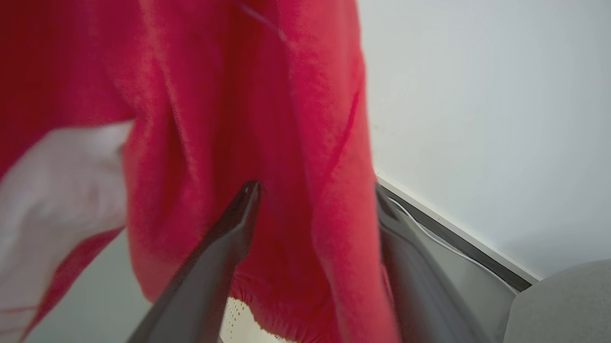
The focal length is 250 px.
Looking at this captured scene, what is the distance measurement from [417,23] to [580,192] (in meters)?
0.40

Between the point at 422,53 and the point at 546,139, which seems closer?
the point at 546,139

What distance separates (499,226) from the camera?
50.4cm

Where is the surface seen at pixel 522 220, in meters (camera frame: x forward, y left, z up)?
(0.469, -0.405, -0.092)

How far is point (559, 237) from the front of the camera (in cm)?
43.3

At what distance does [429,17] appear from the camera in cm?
46.1

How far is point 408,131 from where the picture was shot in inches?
22.74

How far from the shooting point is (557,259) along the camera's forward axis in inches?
17.57

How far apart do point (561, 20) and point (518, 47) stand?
5.8 centimetres

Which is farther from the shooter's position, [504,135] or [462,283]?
[462,283]

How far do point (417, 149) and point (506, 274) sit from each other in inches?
12.33

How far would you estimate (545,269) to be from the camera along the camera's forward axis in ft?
1.53

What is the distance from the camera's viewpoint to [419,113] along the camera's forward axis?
0.54 meters

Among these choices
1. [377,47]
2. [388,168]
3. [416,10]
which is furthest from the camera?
[388,168]

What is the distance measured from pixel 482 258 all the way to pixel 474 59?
1.343 ft

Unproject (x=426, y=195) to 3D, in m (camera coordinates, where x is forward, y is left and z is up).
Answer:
(0.604, -0.285, -0.057)

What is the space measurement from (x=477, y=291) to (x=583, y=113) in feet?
1.33

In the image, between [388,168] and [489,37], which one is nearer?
[489,37]

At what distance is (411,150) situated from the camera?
59.0 centimetres

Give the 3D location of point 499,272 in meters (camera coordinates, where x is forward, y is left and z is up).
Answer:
(0.529, -0.406, -0.212)

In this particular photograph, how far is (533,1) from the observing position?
1.150ft

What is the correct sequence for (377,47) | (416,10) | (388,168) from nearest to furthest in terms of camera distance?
(416,10)
(377,47)
(388,168)

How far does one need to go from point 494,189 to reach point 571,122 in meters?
0.17
